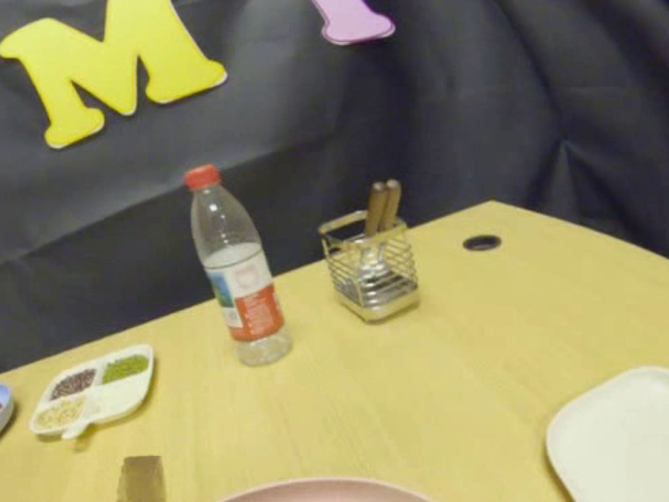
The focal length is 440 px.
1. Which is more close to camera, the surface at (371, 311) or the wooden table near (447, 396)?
That would be the wooden table near (447, 396).
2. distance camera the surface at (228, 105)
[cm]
Roughly 77.1 cm.
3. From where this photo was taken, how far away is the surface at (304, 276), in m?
0.688 m, roughly.
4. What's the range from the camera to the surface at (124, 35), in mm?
677 mm from the camera.
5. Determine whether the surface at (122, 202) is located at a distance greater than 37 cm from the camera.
yes
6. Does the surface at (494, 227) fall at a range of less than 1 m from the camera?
yes
